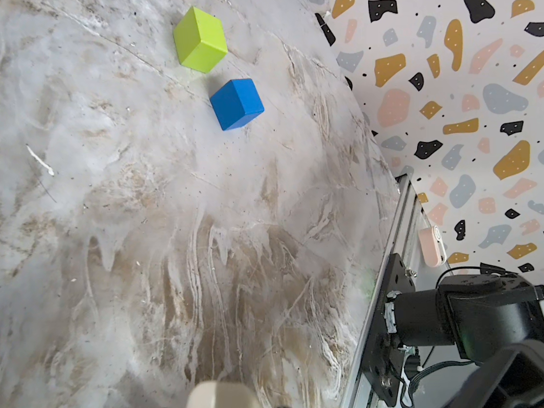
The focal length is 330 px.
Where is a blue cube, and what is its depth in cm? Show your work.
Position in the image: (237, 104)
Opposite edges: (215, 112), (258, 94)
Apparent size = √((258 − 215)² + (112 − 94)²) = 47 px
Actual size ≈ 4.0 cm
Depth = focal length × actual size ÷ apparent size = 330 × 4.0 ÷ 47 = 28.1 cm
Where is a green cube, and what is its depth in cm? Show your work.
Position in the image: (198, 33)
Opposite edges: (175, 29), (226, 53)
Apparent size = √((226 − 175)² + (53 − 29)²) = 56 px
Actual size ≈ 4.7 cm
Depth = focal length × actual size ÷ apparent size = 330 × 4.7 ÷ 56 = 27.7 cm
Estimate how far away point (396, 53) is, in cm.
54.1
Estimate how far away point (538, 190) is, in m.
0.556
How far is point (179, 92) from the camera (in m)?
0.269
